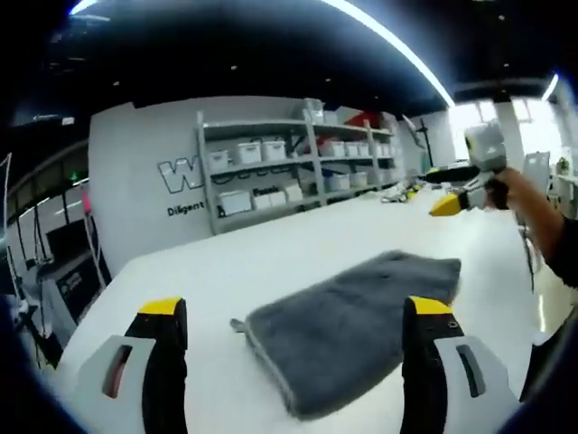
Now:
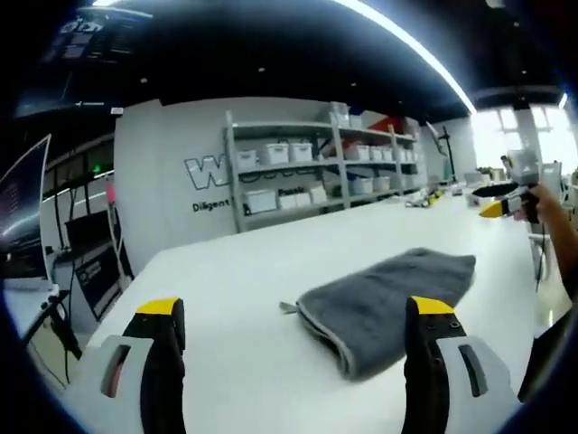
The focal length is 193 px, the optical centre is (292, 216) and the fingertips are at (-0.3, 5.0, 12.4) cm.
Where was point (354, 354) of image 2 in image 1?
[297, 393]
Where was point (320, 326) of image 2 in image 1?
[263, 356]
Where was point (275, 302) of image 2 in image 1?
[228, 318]
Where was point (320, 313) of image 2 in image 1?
[267, 337]
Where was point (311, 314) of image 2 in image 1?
[256, 338]
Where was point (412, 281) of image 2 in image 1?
[384, 294]
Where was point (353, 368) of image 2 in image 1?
[296, 409]
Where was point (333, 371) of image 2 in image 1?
[280, 407]
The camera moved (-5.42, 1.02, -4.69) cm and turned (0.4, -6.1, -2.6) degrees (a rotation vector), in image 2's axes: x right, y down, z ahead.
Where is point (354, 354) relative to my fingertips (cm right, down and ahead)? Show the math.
Match in image 1: (297, 393)
Lens distortion: too large to triangulate
Depth ≈ 15.5 cm
Right of the camera ≈ 6.5 cm
Down from the camera ≈ 14.3 cm
From the fingertips = (right, down, depth) − fingertips = (6.5, 14.3, 15.5) − (-0.3, 5.0, 12.4) = (6.8, 9.3, 3.1) cm
Between the fingers? no
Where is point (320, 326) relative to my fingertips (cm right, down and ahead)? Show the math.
Match in image 1: (263, 356)
Lens distortion: too large to triangulate
Depth ≈ 21.5 cm
Right of the camera ≈ 3.5 cm
Down from the camera ≈ 14.1 cm
From the fingertips = (right, down, depth) − fingertips = (3.5, 14.1, 21.5) − (-0.3, 5.0, 12.4) = (3.8, 9.1, 9.1) cm
Between the fingers? no
